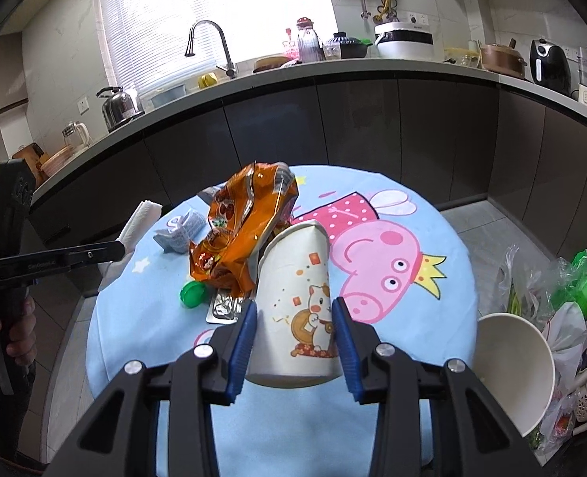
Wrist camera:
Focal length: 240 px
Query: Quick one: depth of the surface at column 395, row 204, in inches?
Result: 13.3
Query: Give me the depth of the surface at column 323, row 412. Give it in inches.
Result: 5.9
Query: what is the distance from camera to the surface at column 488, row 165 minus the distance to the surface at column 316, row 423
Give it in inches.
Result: 34.6
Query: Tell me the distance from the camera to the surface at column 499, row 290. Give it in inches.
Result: 28.3
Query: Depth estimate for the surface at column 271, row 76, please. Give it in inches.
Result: 27.6
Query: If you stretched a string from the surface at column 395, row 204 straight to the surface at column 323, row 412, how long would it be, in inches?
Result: 11.5
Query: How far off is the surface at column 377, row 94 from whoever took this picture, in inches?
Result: 30.7
